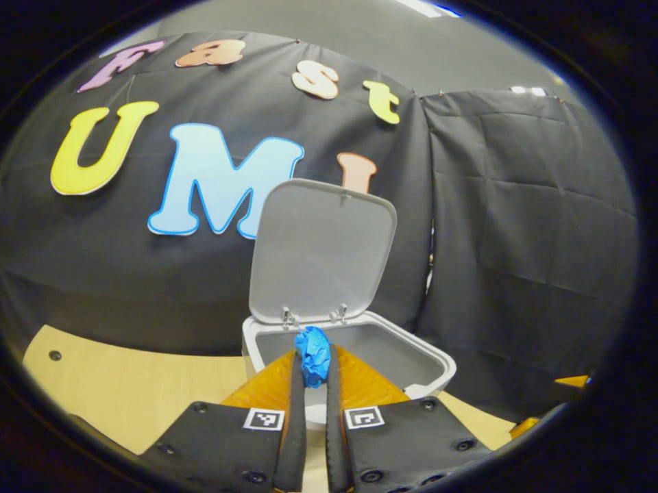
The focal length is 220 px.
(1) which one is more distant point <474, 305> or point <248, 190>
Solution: Point <474, 305>
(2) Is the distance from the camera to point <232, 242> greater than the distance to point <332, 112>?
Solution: No
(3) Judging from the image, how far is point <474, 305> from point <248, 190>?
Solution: 32.7 inches
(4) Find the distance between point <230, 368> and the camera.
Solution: 17.8 inches
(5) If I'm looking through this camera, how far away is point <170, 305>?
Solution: 16.9 inches
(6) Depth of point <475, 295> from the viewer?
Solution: 25.0 inches
